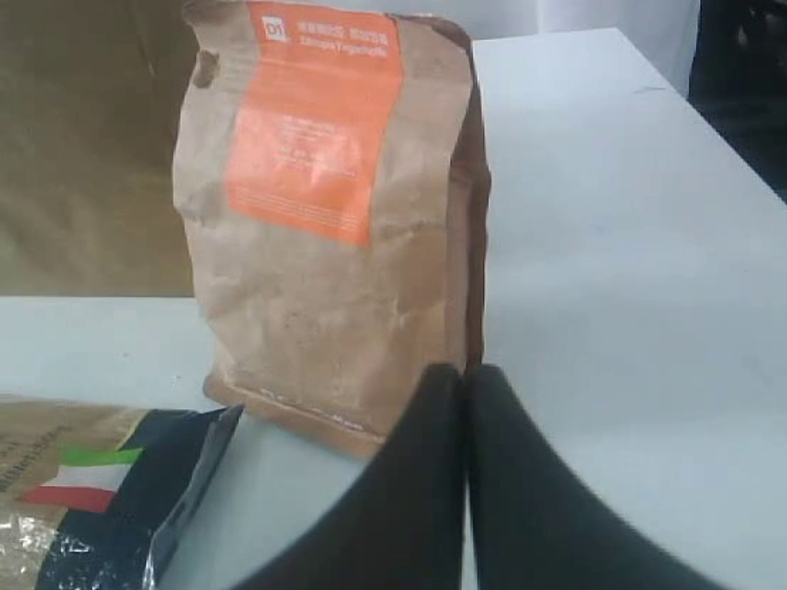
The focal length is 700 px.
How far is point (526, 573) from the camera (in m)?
0.063
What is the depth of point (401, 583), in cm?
6.0
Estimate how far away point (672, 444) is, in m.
0.311
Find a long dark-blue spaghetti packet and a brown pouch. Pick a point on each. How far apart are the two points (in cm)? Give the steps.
Long dark-blue spaghetti packet: at (102, 482), depth ~ 29.7 cm
Brown pouch: at (333, 175), depth ~ 26.5 cm
Offset across the image ~ 16.2 cm
Depth offset = 29.7 - 26.5 = 3.2 cm
Distance = sqrt(offset across the image**2 + depth offset**2) = sqrt(16.2**2 + 3.2**2) = 16.5 cm
